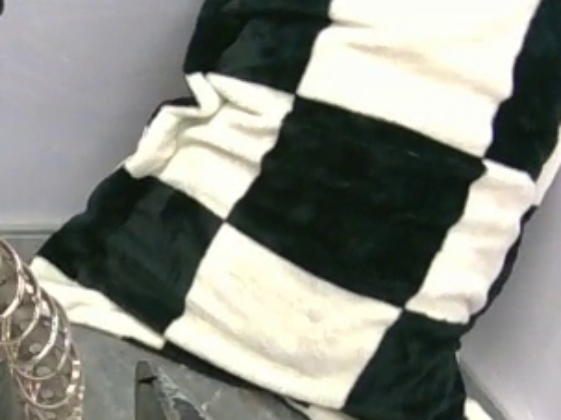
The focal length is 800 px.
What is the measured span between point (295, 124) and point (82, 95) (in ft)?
0.823

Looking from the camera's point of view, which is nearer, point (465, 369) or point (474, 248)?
point (474, 248)

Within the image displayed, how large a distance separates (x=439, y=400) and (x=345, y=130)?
25.7 cm

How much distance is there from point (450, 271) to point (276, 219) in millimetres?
145

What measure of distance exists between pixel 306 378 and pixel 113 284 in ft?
0.621

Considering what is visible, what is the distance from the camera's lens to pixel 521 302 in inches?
34.44

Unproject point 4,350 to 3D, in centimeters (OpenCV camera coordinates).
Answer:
(-6.1, 3.1, 17.1)

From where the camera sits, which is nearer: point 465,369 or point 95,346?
point 95,346

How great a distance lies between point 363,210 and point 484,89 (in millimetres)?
129

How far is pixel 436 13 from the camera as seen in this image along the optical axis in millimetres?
665

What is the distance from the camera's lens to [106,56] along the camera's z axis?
0.786 metres

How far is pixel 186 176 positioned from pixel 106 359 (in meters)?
0.175

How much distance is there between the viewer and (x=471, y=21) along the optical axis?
67.1 cm

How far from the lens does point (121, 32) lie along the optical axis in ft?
2.561

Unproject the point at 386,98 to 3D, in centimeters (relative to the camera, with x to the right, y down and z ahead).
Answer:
(7.5, -8.3, 66.2)

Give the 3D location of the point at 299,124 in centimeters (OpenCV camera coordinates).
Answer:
(1.1, -6.6, 66.5)

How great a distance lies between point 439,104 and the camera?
2.202 feet

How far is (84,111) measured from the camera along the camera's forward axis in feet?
2.664

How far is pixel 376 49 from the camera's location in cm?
66.2

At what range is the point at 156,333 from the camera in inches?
27.67
